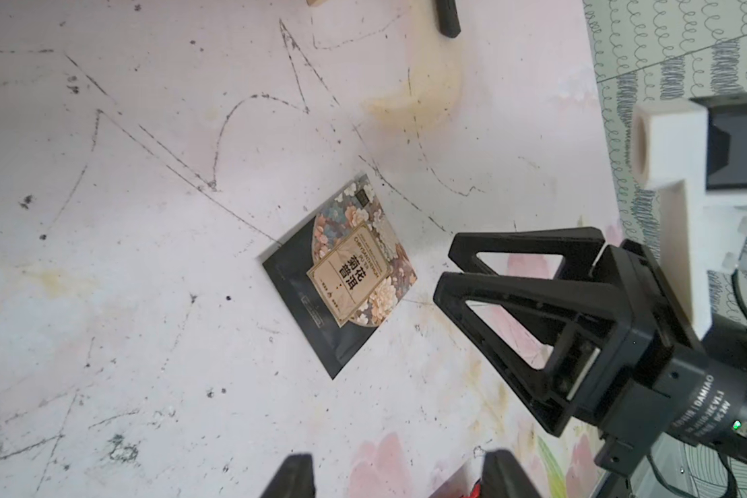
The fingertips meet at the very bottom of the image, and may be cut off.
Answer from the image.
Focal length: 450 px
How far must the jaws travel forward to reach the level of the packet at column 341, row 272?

Approx. 16.7 cm.

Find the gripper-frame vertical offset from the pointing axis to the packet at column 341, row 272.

Down 6.0 cm.

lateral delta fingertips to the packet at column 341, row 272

Left 3.4 cm.

